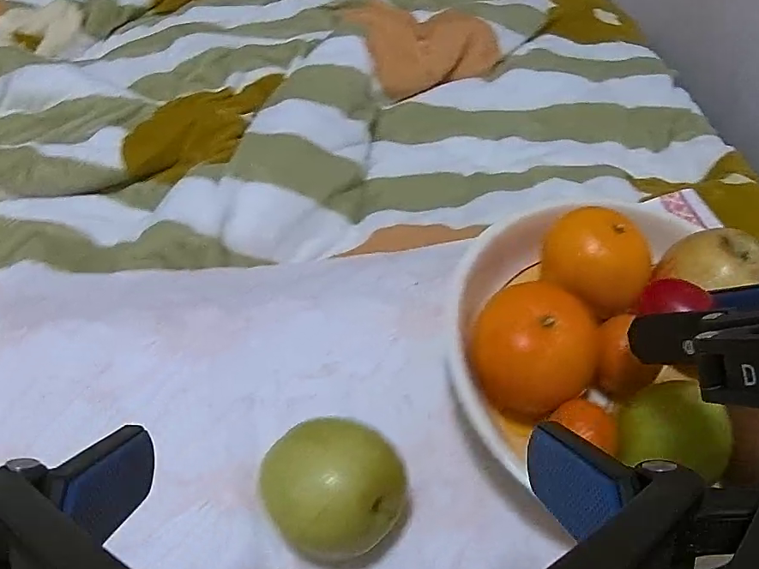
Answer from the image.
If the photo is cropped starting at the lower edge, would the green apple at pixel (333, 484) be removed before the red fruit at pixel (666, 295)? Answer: yes
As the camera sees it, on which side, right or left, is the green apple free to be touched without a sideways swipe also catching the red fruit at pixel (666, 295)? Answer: left
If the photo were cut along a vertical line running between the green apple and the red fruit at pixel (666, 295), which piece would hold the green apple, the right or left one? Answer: left
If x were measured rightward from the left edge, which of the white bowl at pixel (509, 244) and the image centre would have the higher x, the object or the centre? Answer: the object
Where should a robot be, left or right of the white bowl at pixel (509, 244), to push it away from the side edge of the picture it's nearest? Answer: right
